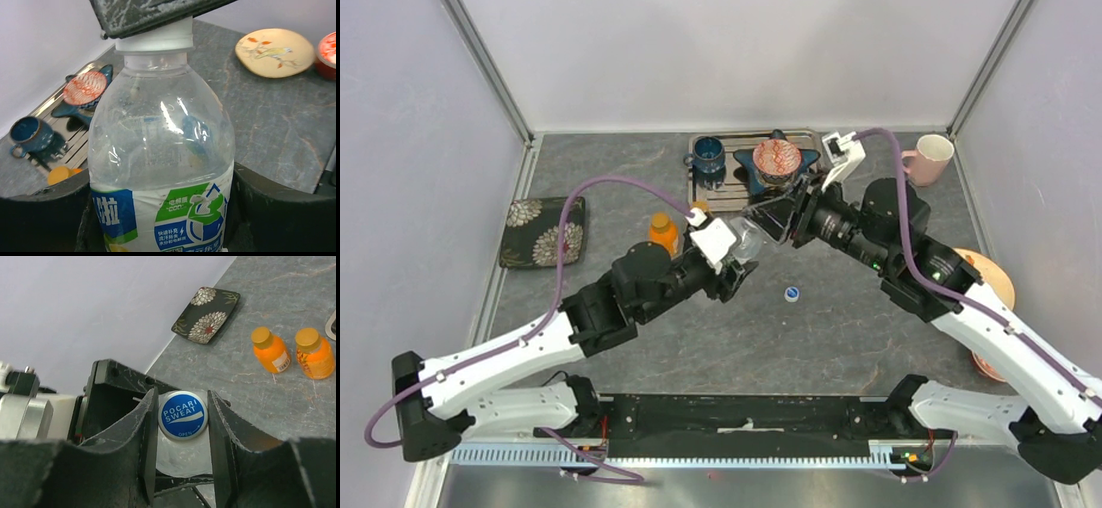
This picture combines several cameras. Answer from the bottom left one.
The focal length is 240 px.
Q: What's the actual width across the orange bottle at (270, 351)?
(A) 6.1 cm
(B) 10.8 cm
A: (A) 6.1 cm
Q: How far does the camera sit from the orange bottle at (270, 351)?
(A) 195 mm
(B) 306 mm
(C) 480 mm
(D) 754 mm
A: (C) 480 mm
